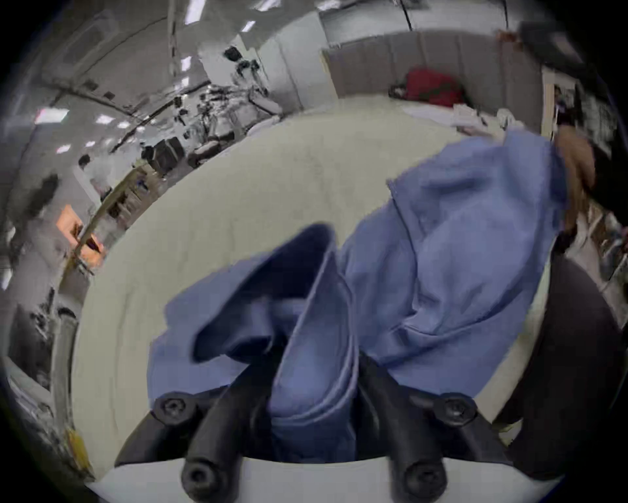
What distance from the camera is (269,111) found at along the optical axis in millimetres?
2005

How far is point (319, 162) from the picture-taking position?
33.1cm

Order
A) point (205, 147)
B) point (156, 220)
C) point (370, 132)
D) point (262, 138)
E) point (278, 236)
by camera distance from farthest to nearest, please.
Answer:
point (205, 147) > point (262, 138) > point (156, 220) > point (370, 132) > point (278, 236)

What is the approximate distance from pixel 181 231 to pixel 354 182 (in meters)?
0.364

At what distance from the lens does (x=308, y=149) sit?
0.394 metres

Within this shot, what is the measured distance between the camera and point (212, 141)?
2829 mm

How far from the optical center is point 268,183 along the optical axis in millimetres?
336

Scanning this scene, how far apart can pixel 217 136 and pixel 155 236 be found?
4635 millimetres

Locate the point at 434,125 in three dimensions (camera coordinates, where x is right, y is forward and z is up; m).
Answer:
(0.313, 0.343, 0.329)

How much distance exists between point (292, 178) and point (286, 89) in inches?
143.71

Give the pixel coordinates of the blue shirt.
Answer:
(458, 258)

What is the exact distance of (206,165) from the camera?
71.7 centimetres

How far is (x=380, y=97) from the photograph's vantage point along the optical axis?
66.2cm

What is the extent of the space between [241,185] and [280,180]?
111mm

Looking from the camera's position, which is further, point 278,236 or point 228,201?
point 228,201

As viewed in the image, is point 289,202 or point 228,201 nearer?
point 289,202

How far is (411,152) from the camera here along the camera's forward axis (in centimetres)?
28.0

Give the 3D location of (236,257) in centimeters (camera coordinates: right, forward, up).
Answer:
(-10.1, 22.7, -0.7)
